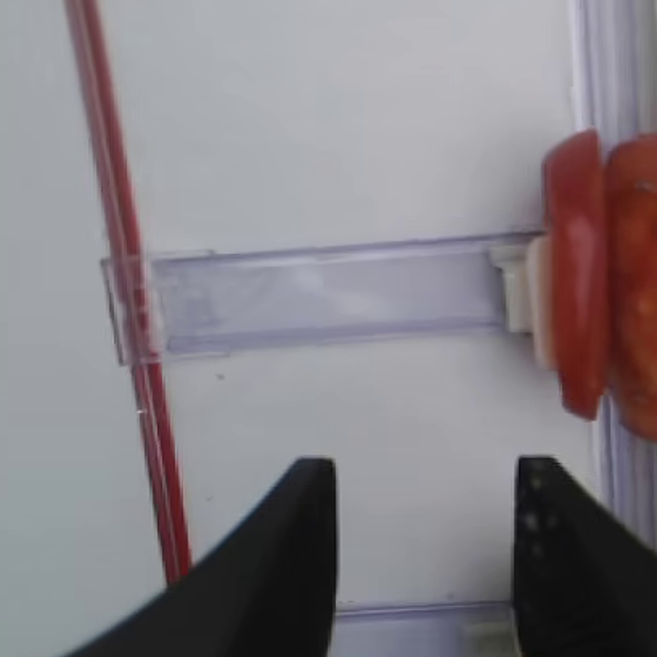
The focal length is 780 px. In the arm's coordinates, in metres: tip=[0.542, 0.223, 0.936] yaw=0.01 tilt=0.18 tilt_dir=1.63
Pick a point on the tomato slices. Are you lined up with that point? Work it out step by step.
Tomato slices: at (636, 297)
Going straight down, the gripper lands at: (423, 322)
Offset right in the picture: about 0.062 m
Offset up in the picture: about 0.015 m
Picture right, in the arm's axes = (cos(yaw), sin(yaw)) = (cos(0.01), sin(0.01)) = (1.000, 0.010)
Picture up, in the arm's axes = (-sin(yaw), cos(yaw)) = (-0.010, 1.000)
Move = offset right * picture right + offset up * picture up = 0.062 * (1.000, 0.010) + 0.015 * (-0.010, 1.000) = (0.062, 0.016) m
Target = tip + move = (0.542, 0.223) + (0.062, 0.016) = (0.604, 0.239) m
Length of the move = sqrt(0.062^2 + 0.016^2) = 0.064 m
Lined up (within 0.02 m)? 0.064 >= 0.02, so no
